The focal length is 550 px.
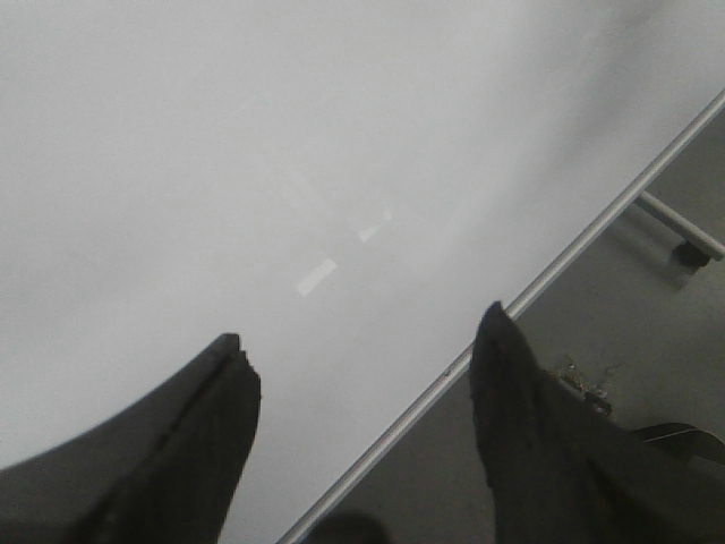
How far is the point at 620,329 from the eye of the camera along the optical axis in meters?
1.13

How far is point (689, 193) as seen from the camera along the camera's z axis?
3.898ft

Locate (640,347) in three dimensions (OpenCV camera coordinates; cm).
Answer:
(54.9, 19.9, 110.9)

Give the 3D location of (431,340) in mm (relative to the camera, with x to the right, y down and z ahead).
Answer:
(51, 71, 418)

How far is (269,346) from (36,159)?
16.2 centimetres

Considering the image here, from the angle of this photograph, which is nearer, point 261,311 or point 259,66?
point 259,66

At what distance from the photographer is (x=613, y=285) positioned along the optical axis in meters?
1.17

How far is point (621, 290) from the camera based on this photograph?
1.16 m

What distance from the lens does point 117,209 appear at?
0.871 ft

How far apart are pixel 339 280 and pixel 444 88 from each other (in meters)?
0.14

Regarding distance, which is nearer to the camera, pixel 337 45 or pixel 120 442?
pixel 120 442

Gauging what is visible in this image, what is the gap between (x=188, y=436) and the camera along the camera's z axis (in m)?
0.08

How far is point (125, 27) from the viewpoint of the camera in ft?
0.79

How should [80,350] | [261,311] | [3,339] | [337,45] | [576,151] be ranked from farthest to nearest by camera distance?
[576,151] > [261,311] > [337,45] > [80,350] > [3,339]

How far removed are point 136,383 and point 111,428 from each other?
0.24 m

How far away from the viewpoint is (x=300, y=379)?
36.1 centimetres

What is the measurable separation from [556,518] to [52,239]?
0.25 metres

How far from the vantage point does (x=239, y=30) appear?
0.883 feet

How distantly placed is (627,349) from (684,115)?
0.73 m

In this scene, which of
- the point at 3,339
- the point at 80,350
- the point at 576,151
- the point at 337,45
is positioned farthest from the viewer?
the point at 576,151

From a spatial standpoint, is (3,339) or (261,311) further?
(261,311)

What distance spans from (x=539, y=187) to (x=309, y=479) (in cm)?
27.4

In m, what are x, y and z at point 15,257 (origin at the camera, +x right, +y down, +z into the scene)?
(-0.155, 0.005, 0.249)
